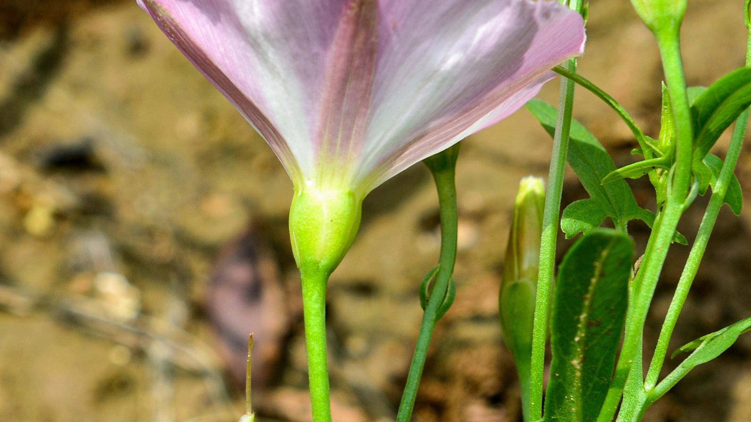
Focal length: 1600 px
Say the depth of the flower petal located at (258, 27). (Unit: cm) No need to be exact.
9 centimetres, roughly.
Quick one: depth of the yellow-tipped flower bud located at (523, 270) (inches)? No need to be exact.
The depth is 4 inches.
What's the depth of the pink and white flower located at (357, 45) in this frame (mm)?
93 millimetres from the camera.
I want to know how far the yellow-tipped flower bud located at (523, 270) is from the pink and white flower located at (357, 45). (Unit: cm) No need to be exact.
It comes to 2 centimetres.
